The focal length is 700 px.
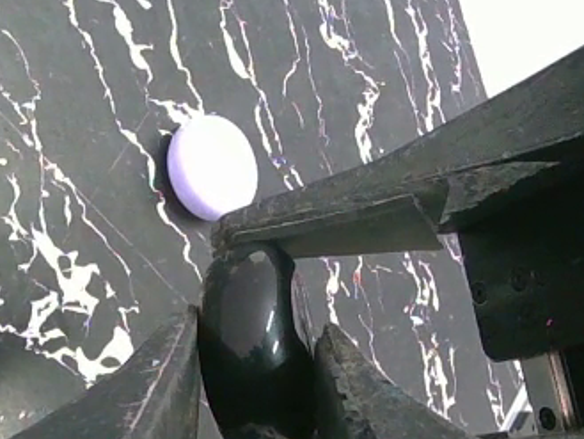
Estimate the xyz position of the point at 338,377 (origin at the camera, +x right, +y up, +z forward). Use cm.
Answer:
(0.7, -2.5, 11.0)

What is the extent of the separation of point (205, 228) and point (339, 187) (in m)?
0.18

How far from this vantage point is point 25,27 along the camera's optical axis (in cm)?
27.1

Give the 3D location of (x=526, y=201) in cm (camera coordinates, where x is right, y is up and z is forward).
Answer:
(6.1, 0.4, 18.3)

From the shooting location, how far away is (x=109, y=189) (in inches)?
11.43

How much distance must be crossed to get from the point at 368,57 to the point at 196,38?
174 mm

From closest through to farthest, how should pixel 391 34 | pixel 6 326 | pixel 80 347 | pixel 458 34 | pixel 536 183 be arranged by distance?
pixel 536 183
pixel 6 326
pixel 80 347
pixel 391 34
pixel 458 34

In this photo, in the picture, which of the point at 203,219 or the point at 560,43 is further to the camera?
the point at 560,43

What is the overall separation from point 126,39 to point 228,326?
21.6cm

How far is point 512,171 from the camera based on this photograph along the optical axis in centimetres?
15.6

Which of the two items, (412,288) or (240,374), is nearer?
(240,374)

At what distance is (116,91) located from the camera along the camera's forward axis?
0.30 m

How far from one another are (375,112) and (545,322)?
322mm

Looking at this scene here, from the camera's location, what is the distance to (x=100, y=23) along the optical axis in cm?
30.2

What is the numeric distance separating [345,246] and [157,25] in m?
0.20

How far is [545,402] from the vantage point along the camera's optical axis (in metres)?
0.18

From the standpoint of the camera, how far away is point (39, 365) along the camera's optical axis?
0.25m

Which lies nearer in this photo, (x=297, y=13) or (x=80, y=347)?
(x=80, y=347)

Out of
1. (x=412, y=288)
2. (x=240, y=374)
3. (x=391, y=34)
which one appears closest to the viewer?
(x=240, y=374)

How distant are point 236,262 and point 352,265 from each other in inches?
11.53

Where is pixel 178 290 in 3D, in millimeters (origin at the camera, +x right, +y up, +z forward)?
(-51, -32, 312)

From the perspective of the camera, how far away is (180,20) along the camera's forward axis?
34.3 centimetres

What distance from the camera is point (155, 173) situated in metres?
0.31
